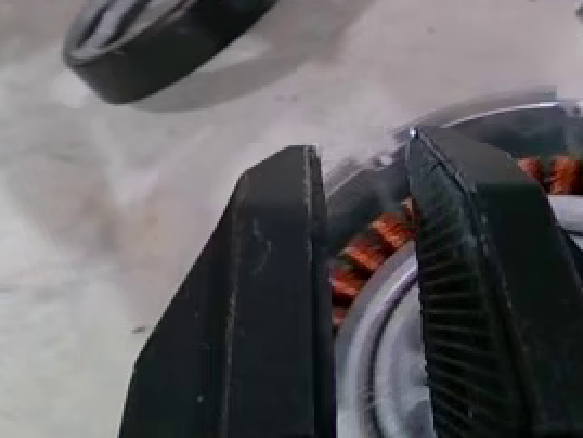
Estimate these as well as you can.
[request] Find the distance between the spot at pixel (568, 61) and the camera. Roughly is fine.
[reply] 18 cm, roughly.
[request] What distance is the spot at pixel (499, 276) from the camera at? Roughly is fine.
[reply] Depth: 7 cm.
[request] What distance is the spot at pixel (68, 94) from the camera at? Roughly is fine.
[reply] Somewhere near 25 cm.
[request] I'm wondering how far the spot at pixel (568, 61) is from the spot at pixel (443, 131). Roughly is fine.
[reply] Straight line: 9 cm.
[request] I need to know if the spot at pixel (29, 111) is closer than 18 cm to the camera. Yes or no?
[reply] No
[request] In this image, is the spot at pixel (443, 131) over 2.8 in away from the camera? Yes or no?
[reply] Yes
